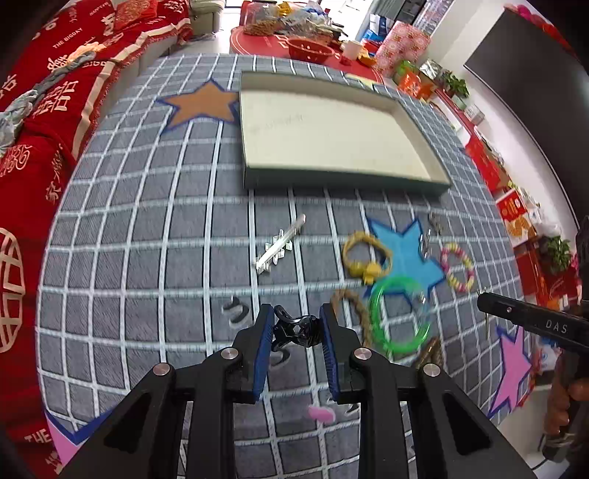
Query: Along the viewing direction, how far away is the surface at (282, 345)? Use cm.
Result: 12.8 centimetres
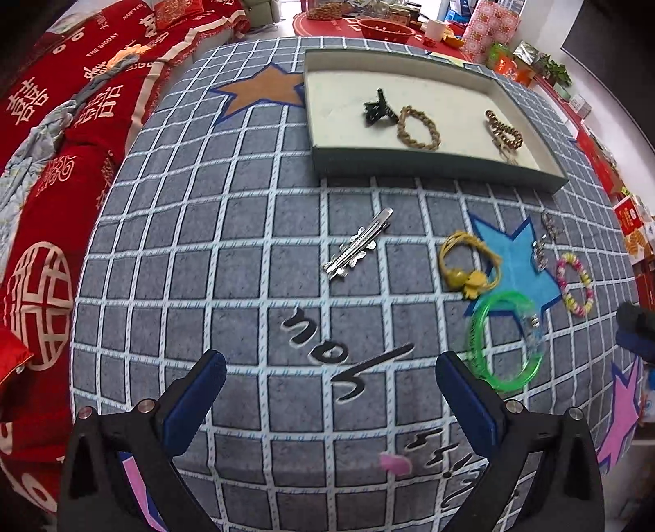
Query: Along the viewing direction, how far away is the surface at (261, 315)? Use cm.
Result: 15.4 centimetres
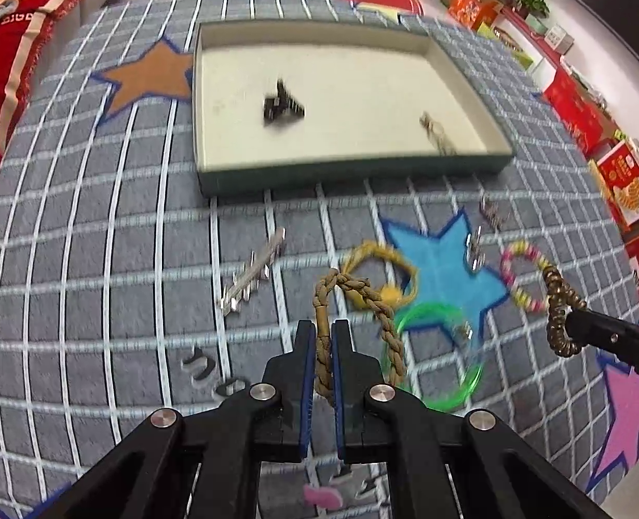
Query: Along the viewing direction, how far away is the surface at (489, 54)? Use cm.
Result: 41.3 centimetres
